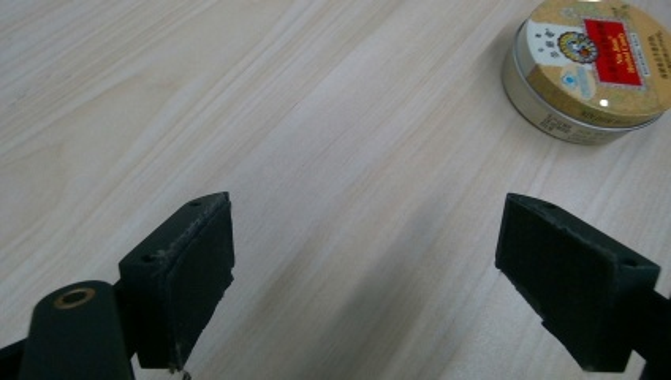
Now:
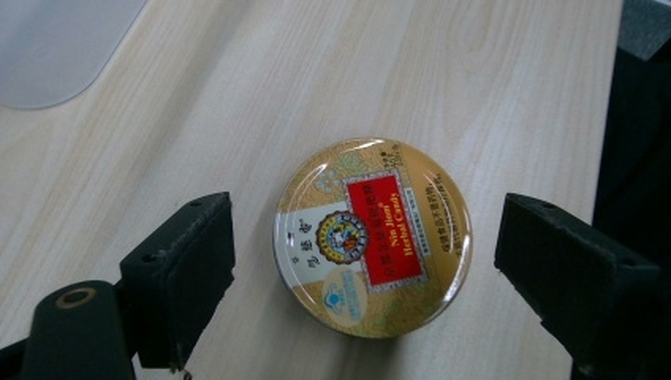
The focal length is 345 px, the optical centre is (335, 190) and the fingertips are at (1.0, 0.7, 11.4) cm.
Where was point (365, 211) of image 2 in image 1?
[597, 37]
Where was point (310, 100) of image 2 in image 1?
out of view
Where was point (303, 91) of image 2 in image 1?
out of view
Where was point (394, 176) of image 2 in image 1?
[622, 23]
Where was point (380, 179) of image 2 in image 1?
[610, 22]
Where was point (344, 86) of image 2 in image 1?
out of view
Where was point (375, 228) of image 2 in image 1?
[605, 49]
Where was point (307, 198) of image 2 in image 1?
[552, 18]
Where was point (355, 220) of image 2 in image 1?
[588, 40]
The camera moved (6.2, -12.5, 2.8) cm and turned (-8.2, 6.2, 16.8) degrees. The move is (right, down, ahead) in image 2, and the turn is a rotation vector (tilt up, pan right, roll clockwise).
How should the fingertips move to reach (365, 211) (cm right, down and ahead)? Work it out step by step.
Match in image 1: (597, 37)
Lens distortion: small
Without the rotation = (597, 37) rotated by (8.2, -6.2, -16.8) degrees = (501, -81)
Shift in y = -81 - 211 = -292 px
Pixels from centre = -81 - 190 = -271 px
Depth = (focal length * move down - pixels from centre * move ahead) / shift = (345 * (-12.5) - (-271) * 2.8) / (-292) = (-4312.5 - (-758.8)) / (-292) = -3553.7 / (-292) = 12.2 cm
Right of the camera = (x - centre x) * depth / focal length = (365 - 335) * 12.2 / 345 = 1.1 cm
Down from the camera = (y - centre y) * depth / focal length = (211 - 190) * 12.2 / 345 = 0.7 cm
Offset = (right, down, depth) - fingertips = (1.1, 0.7, 12.2) - (1.0, 0.7, 11.4) = (0.1, 0.0, 0.8) cm
Is that point where the fingertips would close? maybe
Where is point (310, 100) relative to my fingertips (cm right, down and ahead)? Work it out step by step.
Match in image 1: out of view, so can't triangulate
Estimated depth ~ 15.8 cm
Right of the camera = (x - centre x) * depth / focal length = (310 - 335) * 15.8 / 345 = -1.1 cm
Down from the camera = (y - centre y) * depth / focal length = (100 - 190) * 15.8 / 345 = -4.1 cm
Offset = (right, down, depth) - fingertips = (-1.1, -4.1, 15.8) - (1.0, 0.7, 11.4) = (-2.1, -4.8, 4.4) cm
Is that point where the fingertips would close? no
